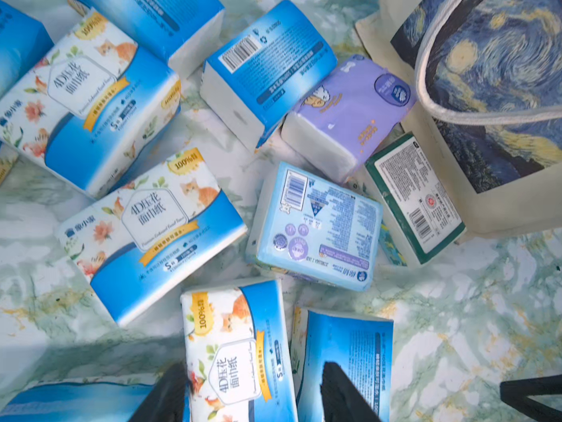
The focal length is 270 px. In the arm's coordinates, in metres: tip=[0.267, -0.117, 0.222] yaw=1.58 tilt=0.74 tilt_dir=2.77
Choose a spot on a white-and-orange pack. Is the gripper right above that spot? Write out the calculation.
White-and-orange pack: pixel (239, 341)
Where the gripper would land: (196, 324)
Offset right in the picture ≈ 0.037 m
Offset up in the picture ≈ -0.014 m
Picture right, in the arm's axes = (cos(yaw), sin(yaw)) = (cos(1.58), sin(1.58)) = (-0.009, 1.000)
Picture up, in the arm's axes = (-sin(yaw), cos(yaw)) = (-1.000, -0.009)
Move = offset right · picture right + offset up · picture up = 0.037 · (-0.009, 1.000) + (-0.014) · (-1.000, -0.009) = (0.014, 0.037) m
New position = tip + move = (0.267, -0.117) + (0.014, 0.037) = (0.281, -0.080) m
Length of the move = √(0.014² + 0.037²) = 0.040 m
Lined up (within 0.02 m)? 0.040 ≥ 0.02, so no
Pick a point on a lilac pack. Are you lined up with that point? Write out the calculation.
Lilac pack: pixel (345, 108)
Where the gripper would land: (196, 324)
Offset right in the picture ≈ 0.158 m
Offset up in the picture ≈ 0.213 m
Picture right, in the arm's axes = (cos(yaw), sin(yaw)) = (cos(1.58), sin(1.58)) = (-0.009, 1.000)
Picture up, in the arm's axes = (-sin(yaw), cos(yaw)) = (-1.000, -0.009)
Move = offset right · picture right + offset up · picture up = 0.158 · (-0.009, 1.000) + 0.213 · (-1.000, -0.009) = (-0.214, 0.156) m
New position = tip + move = (0.267, -0.117) + (-0.214, 0.156) = (0.053, 0.039) m
Length of the move = √((-0.214)² + 0.156²) = 0.265 m
Lined up (within 0.02 m)? 0.265 ≥ 0.02, so no
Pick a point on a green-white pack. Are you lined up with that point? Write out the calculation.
Green-white pack: pixel (422, 199)
Where the gripper would land: (196, 324)
Offset right in the picture ≈ 0.272 m
Offset up in the picture ≈ 0.126 m
Picture right, in the arm's axes = (cos(yaw), sin(yaw)) = (cos(1.58), sin(1.58)) = (-0.009, 1.000)
Picture up, in the arm's axes = (-sin(yaw), cos(yaw)) = (-1.000, -0.009)
Move = offset right · picture right + offset up · picture up = 0.272 · (-0.009, 1.000) + 0.126 · (-1.000, -0.009) = (-0.128, 0.271) m
New position = tip + move = (0.267, -0.117) + (-0.128, 0.271) = (0.139, 0.154) m
Length of the move = √((-0.128)² + 0.271²) = 0.300 m
Lined up (within 0.02 m)? 0.300 ≥ 0.02, so no
